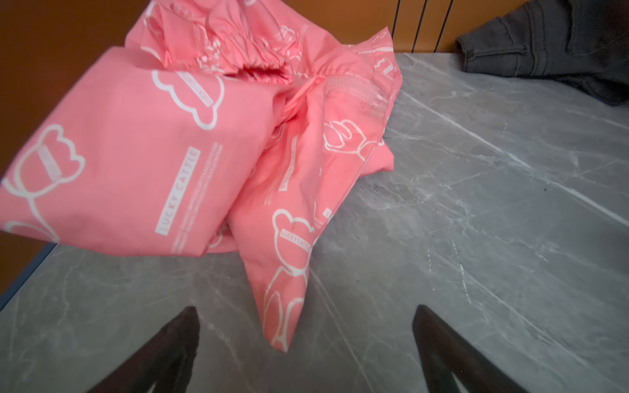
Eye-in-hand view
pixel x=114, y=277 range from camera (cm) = 16
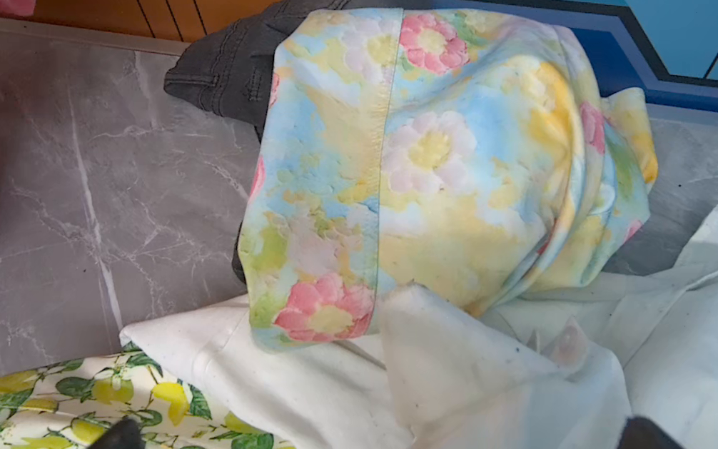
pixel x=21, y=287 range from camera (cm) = 39
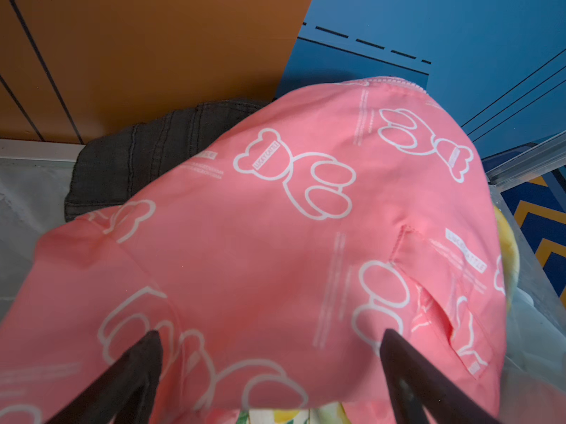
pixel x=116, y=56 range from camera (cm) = 21
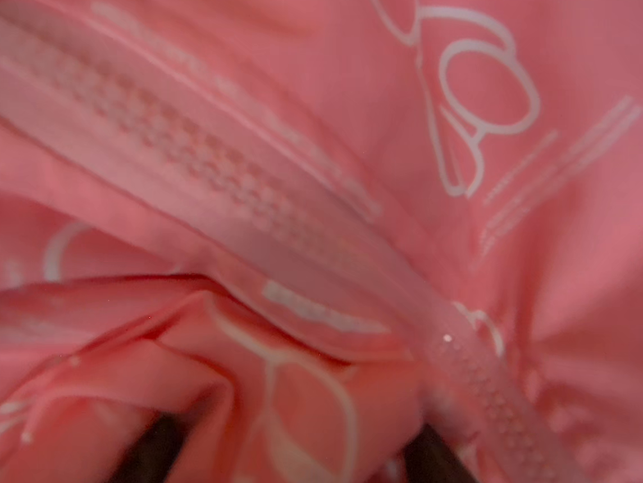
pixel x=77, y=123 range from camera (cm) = 6
